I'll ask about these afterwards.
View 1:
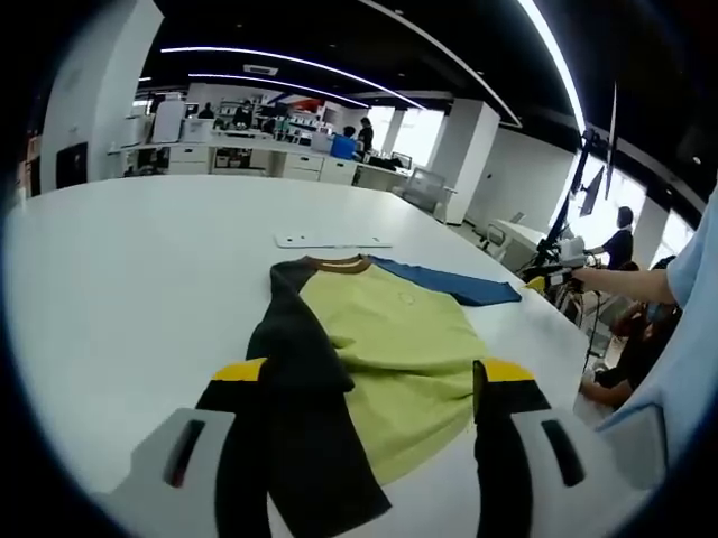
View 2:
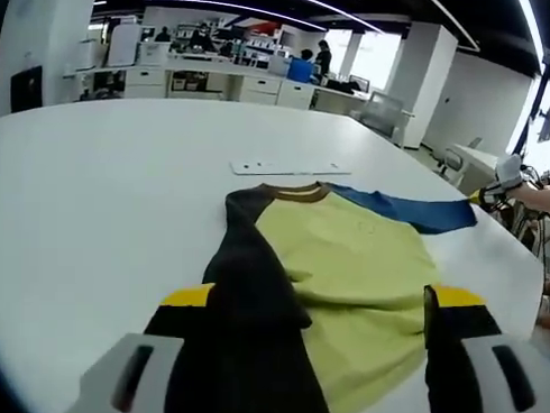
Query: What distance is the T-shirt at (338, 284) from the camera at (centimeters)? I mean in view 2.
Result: Somewhere near 26.4 cm.
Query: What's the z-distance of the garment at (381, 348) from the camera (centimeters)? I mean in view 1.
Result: Depth: 28.3 cm.
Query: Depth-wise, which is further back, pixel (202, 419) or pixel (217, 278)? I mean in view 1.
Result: Pixel (217, 278).
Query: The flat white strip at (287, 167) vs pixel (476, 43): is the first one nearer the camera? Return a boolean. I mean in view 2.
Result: true
